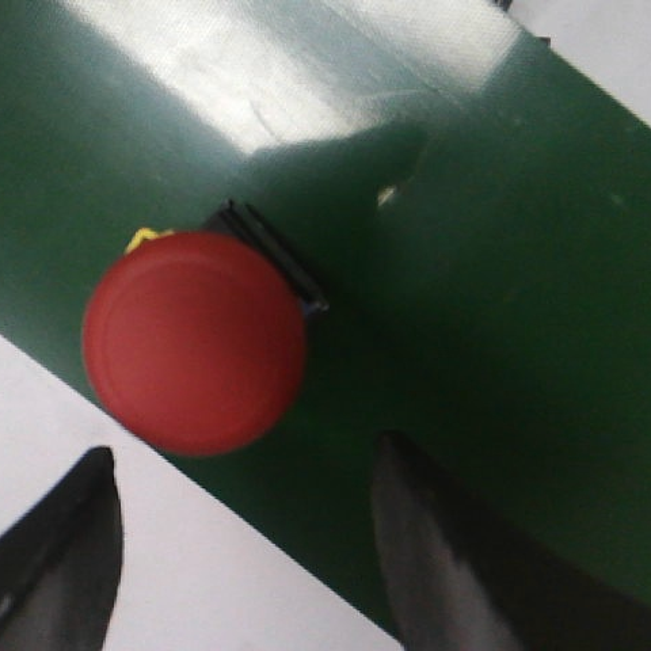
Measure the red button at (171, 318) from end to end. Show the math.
Physical span ≈ 3.8 cm
Opposite edges: (115, 263), (275, 422)
Span in pixels = √((275 - 115)² + (422 - 263)²) = 226 px
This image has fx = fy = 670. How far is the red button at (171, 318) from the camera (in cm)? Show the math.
Distance = focal length × physical span / span in pixels = 670 × 3.8 / 226 = 11.3 cm
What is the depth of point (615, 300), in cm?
17.3
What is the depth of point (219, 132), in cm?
17.8
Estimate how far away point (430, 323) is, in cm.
18.0
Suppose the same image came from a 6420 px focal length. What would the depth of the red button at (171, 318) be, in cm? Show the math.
Distance = focal length × physical span / span in pixels = 6420 × 3.8 / 226 = 107.9 cm
